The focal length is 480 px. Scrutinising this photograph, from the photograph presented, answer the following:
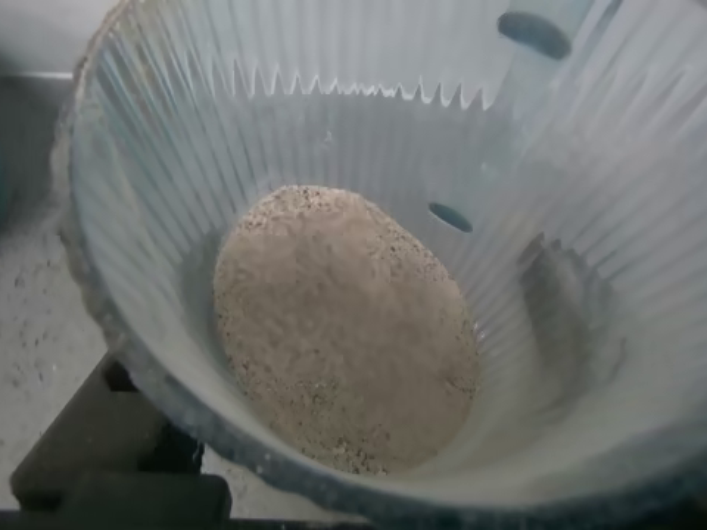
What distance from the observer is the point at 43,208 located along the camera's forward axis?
0.861 ft

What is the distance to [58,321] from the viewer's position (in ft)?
0.750

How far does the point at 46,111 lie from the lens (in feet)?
0.984

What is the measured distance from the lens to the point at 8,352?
8.60 inches
